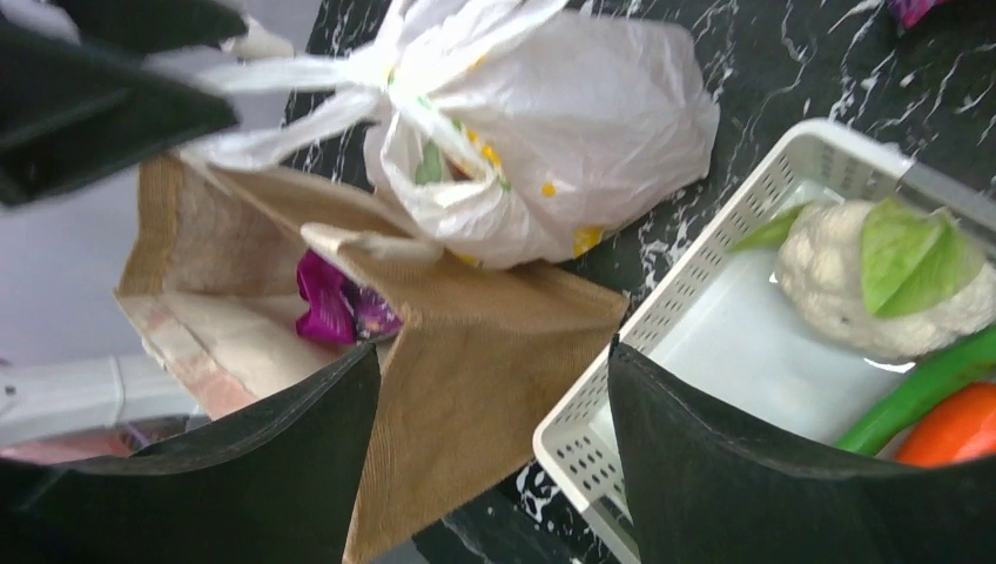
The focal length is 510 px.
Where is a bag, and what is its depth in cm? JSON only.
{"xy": [506, 331], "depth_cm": 29.9}
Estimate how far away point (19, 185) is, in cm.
18.1
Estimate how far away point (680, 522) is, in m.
0.090
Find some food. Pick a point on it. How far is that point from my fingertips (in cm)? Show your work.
Where the fingertips would meet: at (492, 352), depth ≈ 14.9 cm
Food: at (963, 363), depth ≈ 26.7 cm
Ahead = object depth - fingertip depth = 26.7 - 14.9 = 11.8 cm
Right of the fingertips ≈ 24.9 cm
Down from the fingertips ≈ 2.2 cm
Total distance = √(ahead² + right² + down²) = √(11.8² + 24.9² + 2.2²) = 27.6 cm
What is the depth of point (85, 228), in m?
0.664
